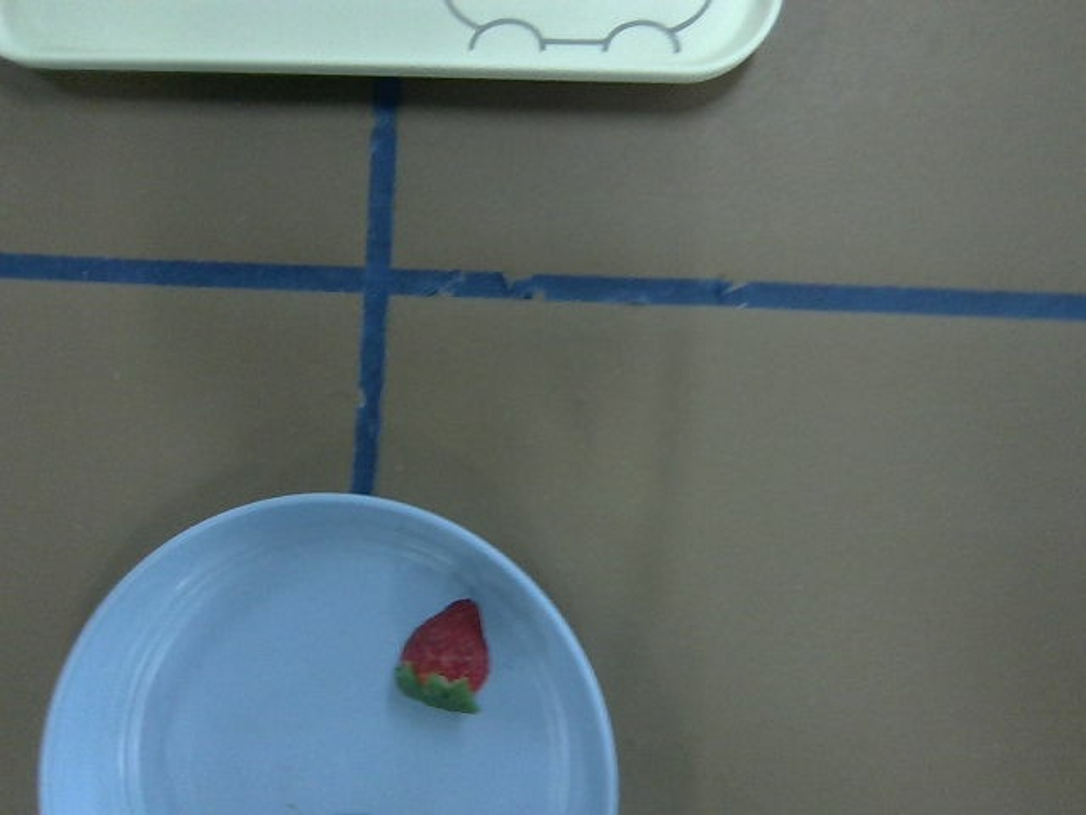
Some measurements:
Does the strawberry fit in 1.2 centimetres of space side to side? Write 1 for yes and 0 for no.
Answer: 0
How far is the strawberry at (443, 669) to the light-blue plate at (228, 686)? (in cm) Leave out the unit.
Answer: 8.4
